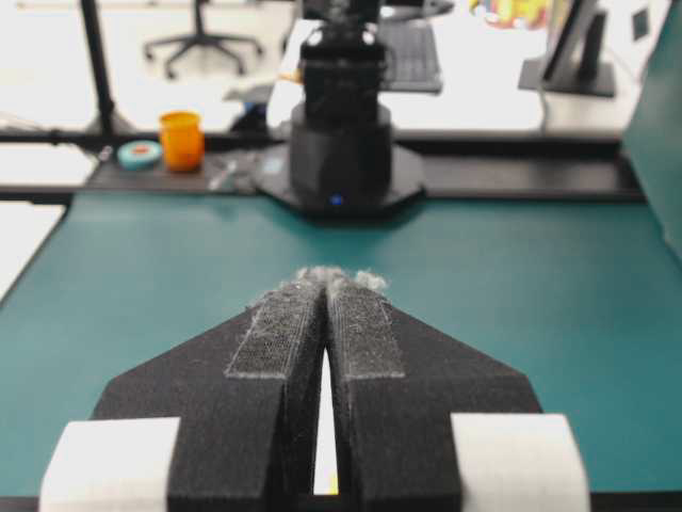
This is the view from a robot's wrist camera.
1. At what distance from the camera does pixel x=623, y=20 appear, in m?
approx. 1.299 metres
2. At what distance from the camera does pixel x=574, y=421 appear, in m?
approx. 0.523 metres
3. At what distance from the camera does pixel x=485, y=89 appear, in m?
approx. 1.192 metres
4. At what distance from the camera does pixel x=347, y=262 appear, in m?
approx. 0.707 metres
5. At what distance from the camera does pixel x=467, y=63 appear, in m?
approx. 1.323 metres
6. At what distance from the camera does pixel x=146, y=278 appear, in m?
approx. 0.675 metres
